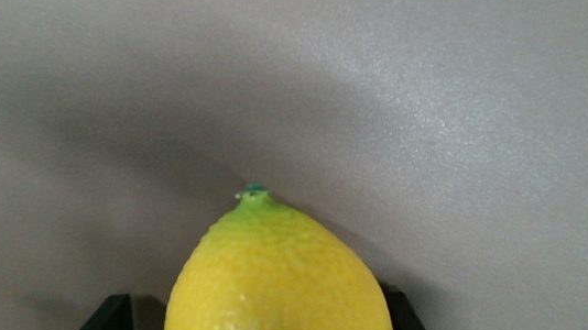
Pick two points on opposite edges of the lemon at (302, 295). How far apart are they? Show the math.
True size ≈ 6.0 cm
Endpoints: (171, 295), (382, 295)
Apparent size = 382 − 171 = 211 px
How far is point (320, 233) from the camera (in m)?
0.12
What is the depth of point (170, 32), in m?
0.14
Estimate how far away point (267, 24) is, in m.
0.14
